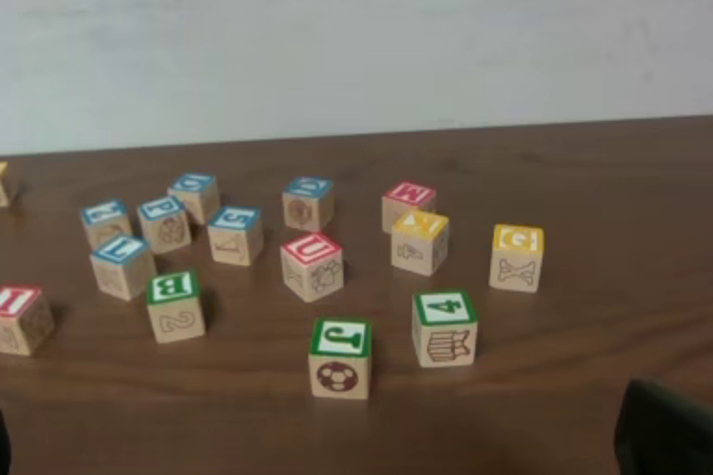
the yellow block at <422, 225> separation from fingertips: 32 centimeters.
the red-faced cube at <311, 255> axial distance ahead of gripper: 27 centimeters.
fingertip-to-yellow-faced cube at <517, 249> distance: 31 centimeters.
